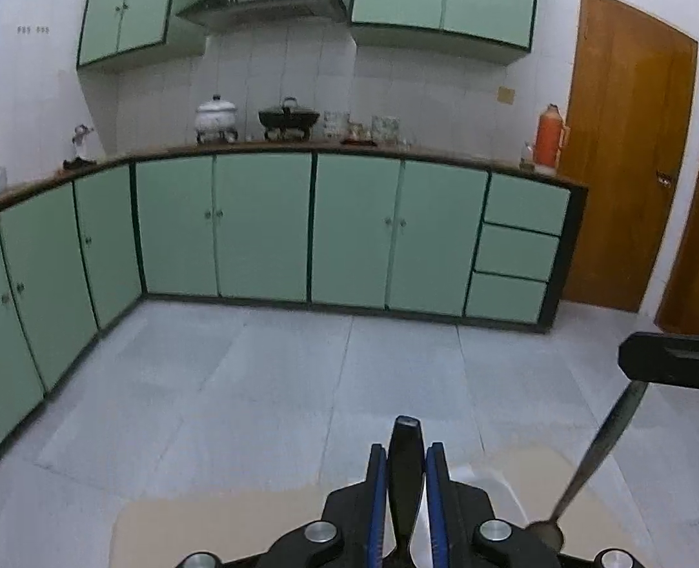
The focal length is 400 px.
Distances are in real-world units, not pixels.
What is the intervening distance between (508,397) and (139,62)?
2691mm

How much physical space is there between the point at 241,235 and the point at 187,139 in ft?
2.998

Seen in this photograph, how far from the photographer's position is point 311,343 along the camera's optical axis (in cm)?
167.0

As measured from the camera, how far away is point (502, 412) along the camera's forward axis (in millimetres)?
1285

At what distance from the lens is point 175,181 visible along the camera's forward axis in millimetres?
1746

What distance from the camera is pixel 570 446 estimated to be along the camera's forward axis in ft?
3.644

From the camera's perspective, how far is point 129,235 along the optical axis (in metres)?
1.811

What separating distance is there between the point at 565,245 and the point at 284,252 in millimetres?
1300

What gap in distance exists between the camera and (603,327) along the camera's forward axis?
1.980 metres

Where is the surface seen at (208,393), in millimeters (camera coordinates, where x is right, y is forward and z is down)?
(-520, 1331, 373)

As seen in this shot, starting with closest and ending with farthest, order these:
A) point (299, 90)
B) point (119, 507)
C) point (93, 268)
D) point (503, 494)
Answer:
1. point (503, 494)
2. point (119, 507)
3. point (93, 268)
4. point (299, 90)

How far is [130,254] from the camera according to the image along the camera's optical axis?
1.830 meters

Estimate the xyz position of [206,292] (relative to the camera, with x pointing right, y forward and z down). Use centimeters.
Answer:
(-73.8, 196.0, 2.1)

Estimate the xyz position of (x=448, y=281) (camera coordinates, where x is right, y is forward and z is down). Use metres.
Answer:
(0.451, 1.788, -0.015)

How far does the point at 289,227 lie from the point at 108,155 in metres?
1.497

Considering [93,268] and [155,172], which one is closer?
[93,268]

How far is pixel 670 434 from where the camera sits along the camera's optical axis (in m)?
1.125

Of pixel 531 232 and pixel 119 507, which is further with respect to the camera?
pixel 531 232

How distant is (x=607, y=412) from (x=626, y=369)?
5.044 feet

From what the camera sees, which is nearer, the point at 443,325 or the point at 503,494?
the point at 503,494

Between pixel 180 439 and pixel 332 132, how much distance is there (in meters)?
1.376

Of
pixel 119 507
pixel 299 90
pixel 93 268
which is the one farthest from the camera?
pixel 299 90

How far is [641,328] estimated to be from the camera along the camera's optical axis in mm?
2016
